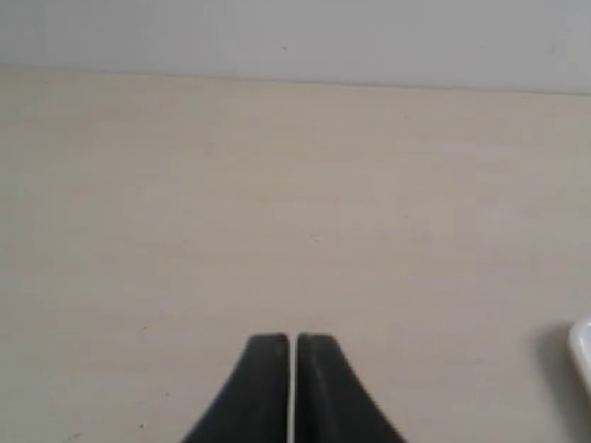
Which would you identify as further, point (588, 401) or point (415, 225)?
point (415, 225)

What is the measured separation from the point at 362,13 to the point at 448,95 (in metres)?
0.113

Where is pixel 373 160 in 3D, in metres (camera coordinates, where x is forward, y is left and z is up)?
(0.553, -0.062, 0.049)

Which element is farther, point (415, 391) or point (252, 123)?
point (252, 123)

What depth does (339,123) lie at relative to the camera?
60.7cm

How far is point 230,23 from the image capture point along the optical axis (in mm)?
648

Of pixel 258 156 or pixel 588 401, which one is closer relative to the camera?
pixel 588 401

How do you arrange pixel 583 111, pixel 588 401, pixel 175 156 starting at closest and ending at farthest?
pixel 588 401 < pixel 175 156 < pixel 583 111

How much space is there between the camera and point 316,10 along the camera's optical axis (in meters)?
0.634

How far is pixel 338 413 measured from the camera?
8.9 cm

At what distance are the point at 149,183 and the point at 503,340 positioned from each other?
0.274 metres

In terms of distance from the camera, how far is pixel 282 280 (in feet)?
1.401

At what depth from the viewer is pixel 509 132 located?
1.960 ft

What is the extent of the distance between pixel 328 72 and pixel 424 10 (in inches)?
4.21

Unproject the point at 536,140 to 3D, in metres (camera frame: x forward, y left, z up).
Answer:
(0.586, -0.202, 0.068)

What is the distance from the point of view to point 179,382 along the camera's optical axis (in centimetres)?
35.9

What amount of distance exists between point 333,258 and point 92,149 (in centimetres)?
23.4

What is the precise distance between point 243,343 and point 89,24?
41.0 cm

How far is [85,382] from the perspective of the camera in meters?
0.358

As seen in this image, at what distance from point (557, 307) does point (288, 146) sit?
25.0 cm

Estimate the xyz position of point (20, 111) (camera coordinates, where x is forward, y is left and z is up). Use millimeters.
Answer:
(613, 242, 97)

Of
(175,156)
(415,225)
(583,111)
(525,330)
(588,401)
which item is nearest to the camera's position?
(588,401)

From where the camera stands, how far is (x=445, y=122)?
0.611 metres
